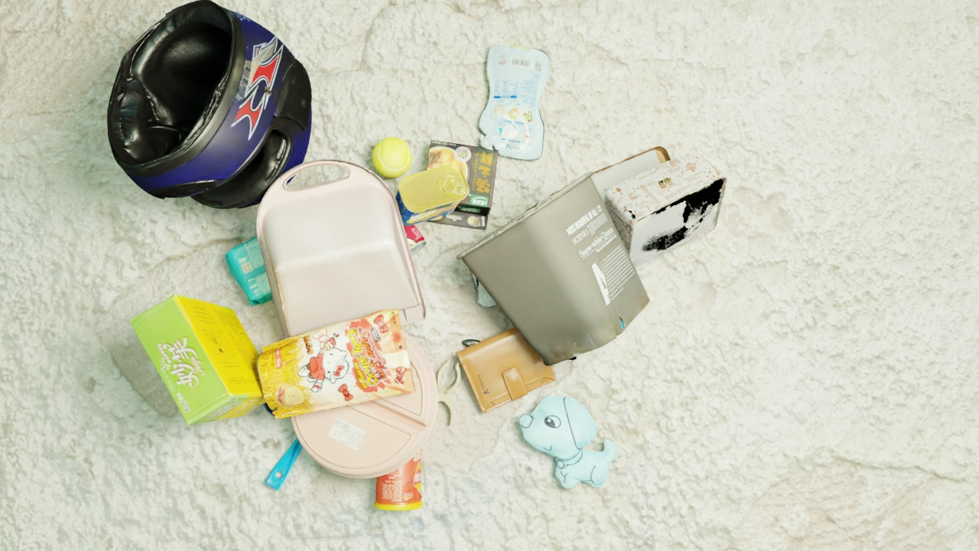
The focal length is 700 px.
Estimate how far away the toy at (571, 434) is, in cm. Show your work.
Endpoints: (538, 402), (603, 484)
True span ≈ 16.3 cm
Apparent span = √((603 − 538)² + (484 − 402)²) = 105 px
Distance from the camera = focal length × true span / apparent span = 700 × 16.3 / 105 = 108.7 cm
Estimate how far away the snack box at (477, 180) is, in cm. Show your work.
Endpoints: (465, 144), (454, 226)
True span ≈ 13.4 cm
Apparent span = √((465 − 454)² + (226 − 144)²) = 83 px
Distance from the camera = focal length × true span / apparent span = 700 × 13.4 / 83 = 113.0 cm
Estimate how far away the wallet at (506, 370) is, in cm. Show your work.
Endpoints: (477, 402), (552, 368)
True span ≈ 13.0 cm
Apparent span = √((552 − 477)² + (402 − 368)²) = 82 px
Distance from the camera = focal length × true span / apparent span = 700 × 13.0 / 82 = 111.0 cm
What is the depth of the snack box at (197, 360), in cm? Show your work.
Endpoints: (170, 297), (238, 416)
True span ≈ 19.1 cm
Apparent span = √((238 − 170)² + (416 − 297)²) = 137 px
Distance from the camera = focal length × true span / apparent span = 700 × 19.1 / 137 = 97.6 cm
